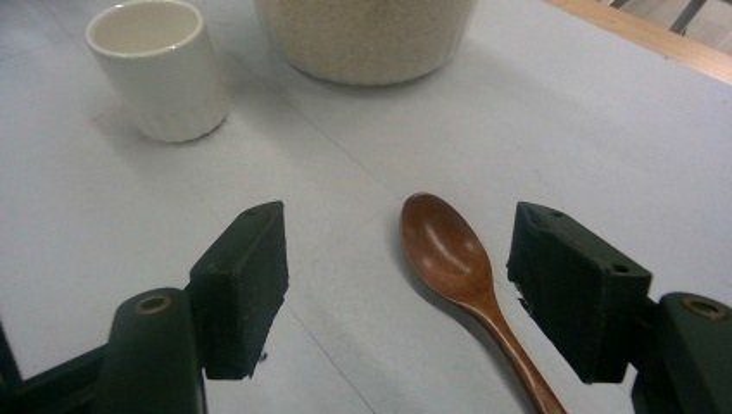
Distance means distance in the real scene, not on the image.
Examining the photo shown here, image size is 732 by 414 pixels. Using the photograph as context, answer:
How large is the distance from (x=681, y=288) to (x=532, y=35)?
25.3 cm

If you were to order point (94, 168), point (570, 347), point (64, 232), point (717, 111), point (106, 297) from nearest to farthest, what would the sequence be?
point (570, 347) → point (106, 297) → point (64, 232) → point (94, 168) → point (717, 111)

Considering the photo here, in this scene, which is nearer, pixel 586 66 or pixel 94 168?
pixel 94 168

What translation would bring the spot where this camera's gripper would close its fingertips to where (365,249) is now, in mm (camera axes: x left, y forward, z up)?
(9, 101, -18)

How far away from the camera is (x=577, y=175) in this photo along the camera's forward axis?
0.253 m

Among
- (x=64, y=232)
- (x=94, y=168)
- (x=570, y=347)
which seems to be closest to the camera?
(x=570, y=347)

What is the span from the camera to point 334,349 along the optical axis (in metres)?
0.181

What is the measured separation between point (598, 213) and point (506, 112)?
9.9cm

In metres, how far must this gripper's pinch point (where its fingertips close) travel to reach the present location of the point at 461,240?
0.099

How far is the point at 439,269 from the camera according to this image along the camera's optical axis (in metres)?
0.194

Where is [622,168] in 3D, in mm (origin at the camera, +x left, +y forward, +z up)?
(-179, 259, 27)

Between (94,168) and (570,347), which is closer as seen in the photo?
(570,347)

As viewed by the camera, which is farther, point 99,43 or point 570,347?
point 99,43

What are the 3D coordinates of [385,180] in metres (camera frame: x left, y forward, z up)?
(-0.013, 0.243, 0.017)

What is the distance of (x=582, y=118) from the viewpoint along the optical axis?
287 millimetres

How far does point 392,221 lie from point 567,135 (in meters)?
0.154

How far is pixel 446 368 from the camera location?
0.586 feet

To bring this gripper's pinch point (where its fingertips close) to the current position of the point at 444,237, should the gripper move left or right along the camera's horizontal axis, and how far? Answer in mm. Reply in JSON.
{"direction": "right", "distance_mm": 33}

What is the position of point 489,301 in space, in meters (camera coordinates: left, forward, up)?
(-0.062, 0.186, -0.047)

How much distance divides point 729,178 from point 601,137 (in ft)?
0.280

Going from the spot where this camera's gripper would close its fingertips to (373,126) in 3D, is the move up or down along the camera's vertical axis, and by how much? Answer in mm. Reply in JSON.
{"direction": "up", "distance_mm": 64}

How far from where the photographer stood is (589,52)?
1.115 ft

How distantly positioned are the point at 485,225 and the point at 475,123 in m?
0.090

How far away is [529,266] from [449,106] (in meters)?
0.218

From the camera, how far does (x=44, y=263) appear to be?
20.0cm

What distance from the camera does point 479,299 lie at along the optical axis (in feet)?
0.615

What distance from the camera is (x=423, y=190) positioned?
0.239 m
